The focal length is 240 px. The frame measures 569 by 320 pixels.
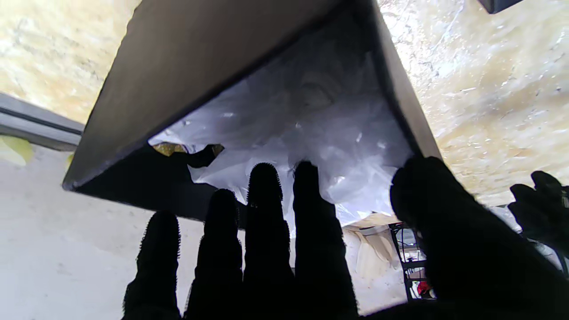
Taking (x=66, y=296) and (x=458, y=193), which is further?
(x=66, y=296)

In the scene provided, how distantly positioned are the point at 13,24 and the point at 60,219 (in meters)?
0.186

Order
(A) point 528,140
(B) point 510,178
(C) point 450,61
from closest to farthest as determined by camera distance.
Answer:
(C) point 450,61 → (A) point 528,140 → (B) point 510,178

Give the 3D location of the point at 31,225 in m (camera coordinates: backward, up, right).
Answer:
(-0.235, -0.065, -0.239)

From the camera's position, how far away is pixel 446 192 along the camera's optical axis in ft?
0.221

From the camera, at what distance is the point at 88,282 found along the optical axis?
0.810ft

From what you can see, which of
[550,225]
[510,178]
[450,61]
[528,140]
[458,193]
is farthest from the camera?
[510,178]

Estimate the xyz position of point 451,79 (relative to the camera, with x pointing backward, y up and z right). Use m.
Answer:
(-0.257, 0.086, 0.190)

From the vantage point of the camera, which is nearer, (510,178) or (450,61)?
(450,61)

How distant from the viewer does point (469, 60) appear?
0.236 m

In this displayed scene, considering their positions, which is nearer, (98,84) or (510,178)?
(98,84)

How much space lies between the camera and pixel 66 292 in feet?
0.757

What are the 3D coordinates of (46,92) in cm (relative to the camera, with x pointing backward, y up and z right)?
(-26.9, 7.6, -25.5)

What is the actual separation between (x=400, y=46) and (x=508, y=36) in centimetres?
9.3

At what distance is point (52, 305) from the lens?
8.65 inches

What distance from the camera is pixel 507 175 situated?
0.483 m

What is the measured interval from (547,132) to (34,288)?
651 mm

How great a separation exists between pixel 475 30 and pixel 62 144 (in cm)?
45.7

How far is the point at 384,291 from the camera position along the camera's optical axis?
34.98 inches

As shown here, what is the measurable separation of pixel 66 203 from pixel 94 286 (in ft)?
0.310

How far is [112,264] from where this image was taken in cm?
27.0

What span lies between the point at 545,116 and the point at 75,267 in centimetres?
58.8

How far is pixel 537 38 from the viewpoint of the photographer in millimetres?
213
